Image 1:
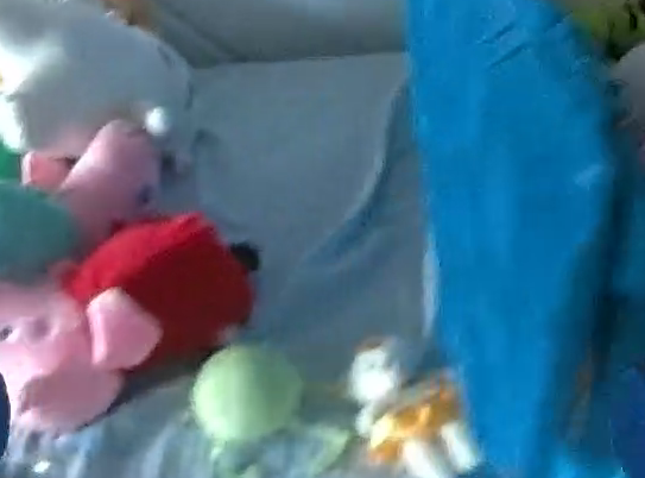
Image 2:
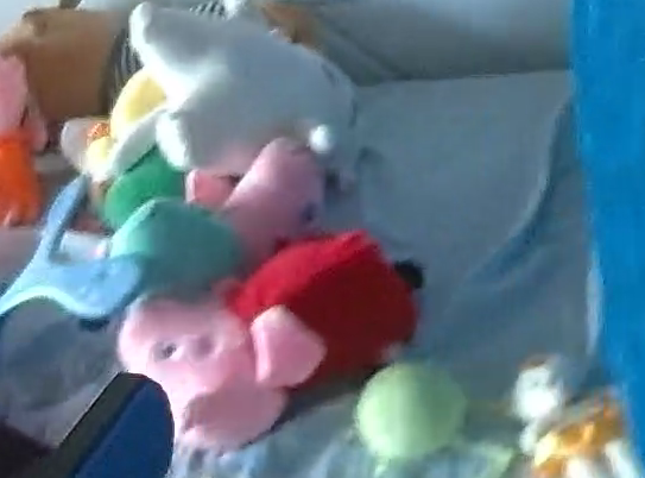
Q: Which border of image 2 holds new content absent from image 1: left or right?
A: left
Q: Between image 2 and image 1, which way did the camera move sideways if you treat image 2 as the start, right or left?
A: right
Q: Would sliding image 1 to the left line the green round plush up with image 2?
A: no
